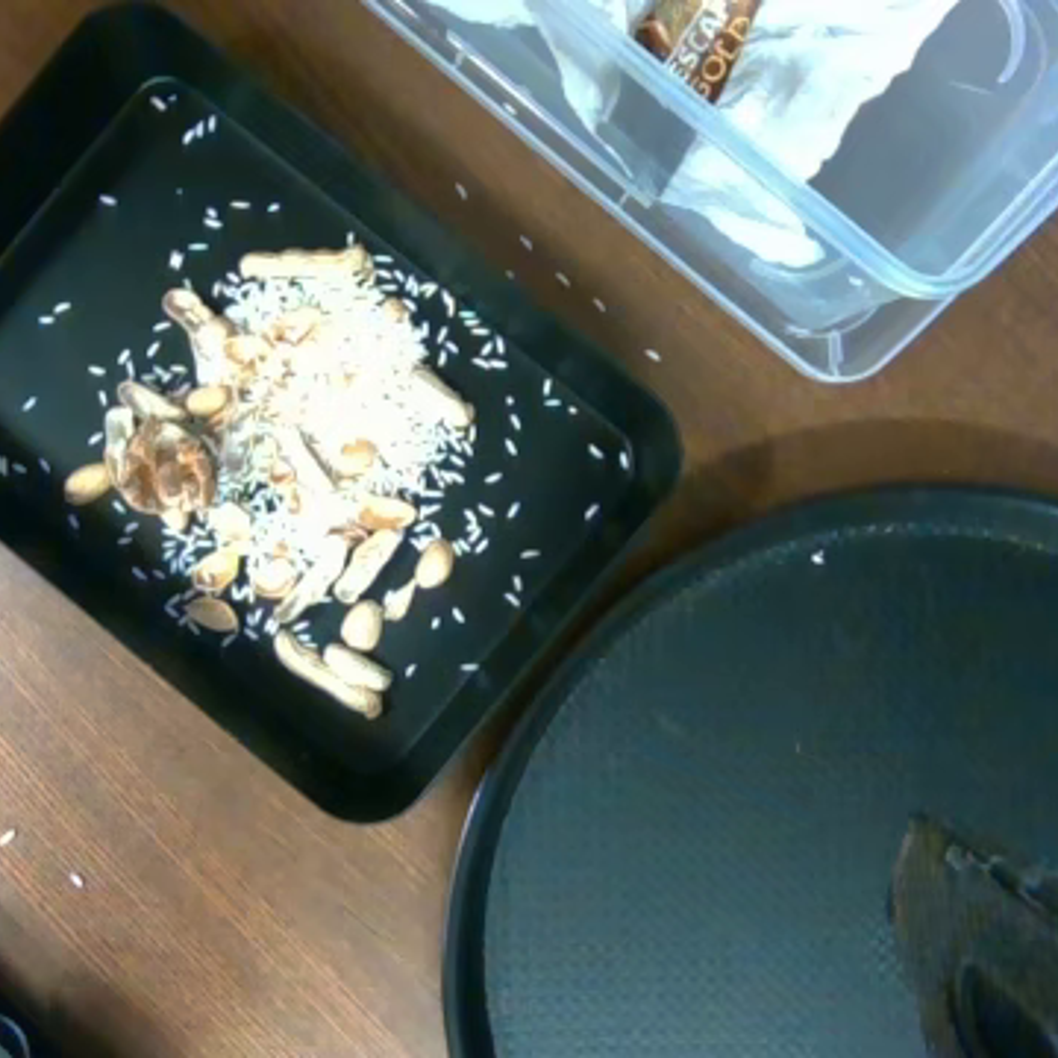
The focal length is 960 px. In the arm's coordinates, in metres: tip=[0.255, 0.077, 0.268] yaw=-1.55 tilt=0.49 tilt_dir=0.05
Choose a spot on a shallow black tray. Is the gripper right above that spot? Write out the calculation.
Shallow black tray: pixel (80, 192)
Where the gripper would land: (449, 644)
Error right in the picture ≈ -0.149 m
Error up in the picture ≈ 0.178 m
Picture right, in the arm's axes = (cos(yaw), sin(yaw)) = (cos(-1.55), sin(-1.55)) = (0.021, -1.000)
Picture up, in the arm's axes = (-sin(yaw), cos(yaw)) = (1.000, 0.021)
Move = error right × picture right + error up × picture up = -0.149 × (0.021, -1.000) + 0.178 × (1.000, 0.021) = (0.175, 0.153) m
Goal = tip + move = (0.255, 0.077) + (0.175, 0.153) = (0.430, 0.230) m
Length of the move = √(0.175² + 0.153²) = 0.232 m
Lined up (within 0.02 m)? 0.232 ≥ 0.02, so no
